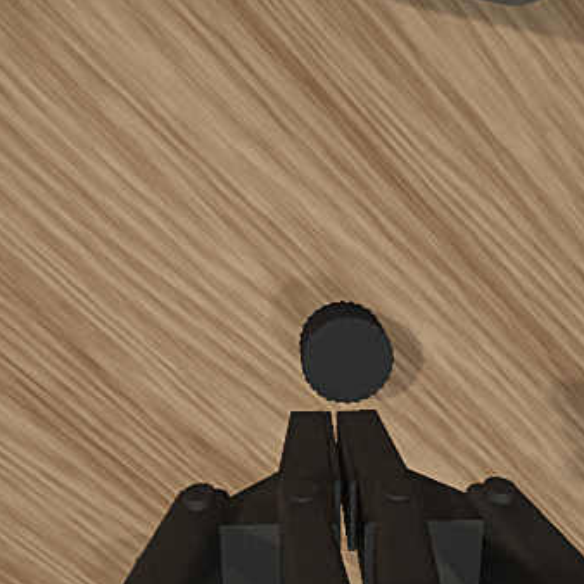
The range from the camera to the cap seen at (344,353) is 24.8 cm.
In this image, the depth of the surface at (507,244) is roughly 26.1 cm.
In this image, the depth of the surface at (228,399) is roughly 28.0 cm.
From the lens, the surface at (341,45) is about 23.7 cm away.
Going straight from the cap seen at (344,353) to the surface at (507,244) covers 9.4 cm.
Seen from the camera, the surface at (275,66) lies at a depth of 23.9 cm.
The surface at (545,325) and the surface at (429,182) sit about 9.4 cm from each other.
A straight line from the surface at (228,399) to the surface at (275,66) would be 15.9 cm long.
